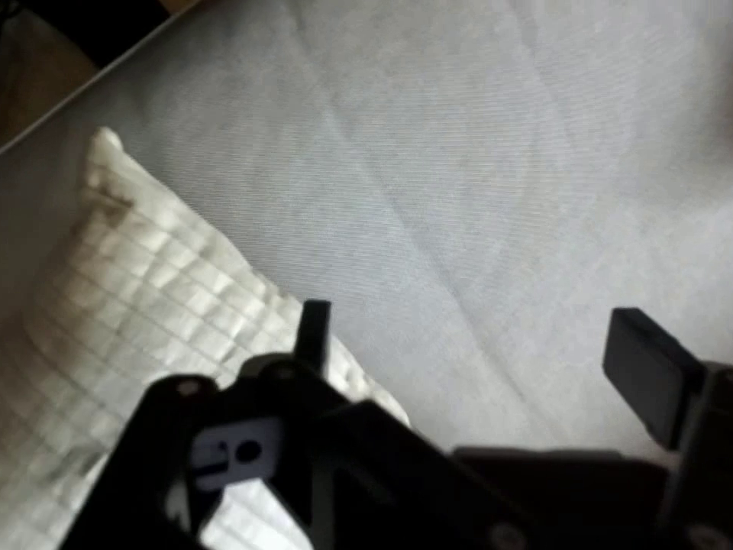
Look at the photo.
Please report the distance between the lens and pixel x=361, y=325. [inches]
14.8 in

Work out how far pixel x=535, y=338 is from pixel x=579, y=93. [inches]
6.9 in

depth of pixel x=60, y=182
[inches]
12.6 in

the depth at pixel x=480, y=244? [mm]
388 mm

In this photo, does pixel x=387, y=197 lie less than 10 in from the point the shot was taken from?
no

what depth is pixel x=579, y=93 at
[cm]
38.6 cm

